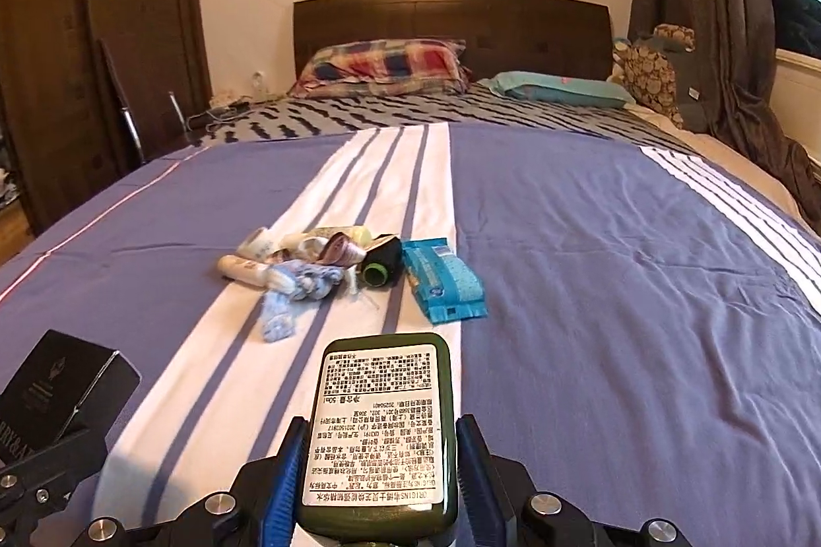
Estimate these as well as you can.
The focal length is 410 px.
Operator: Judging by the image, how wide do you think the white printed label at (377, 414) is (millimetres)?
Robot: The white printed label at (377, 414): about 33 millimetres.
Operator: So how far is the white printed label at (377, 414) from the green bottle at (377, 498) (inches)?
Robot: I get 0.9 inches.
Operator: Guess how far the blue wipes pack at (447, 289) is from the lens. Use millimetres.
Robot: The depth is 271 millimetres.
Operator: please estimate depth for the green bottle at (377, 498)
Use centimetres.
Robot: I'd estimate 8.6 centimetres.
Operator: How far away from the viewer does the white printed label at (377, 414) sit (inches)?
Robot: The white printed label at (377, 414) sits about 4.1 inches away.
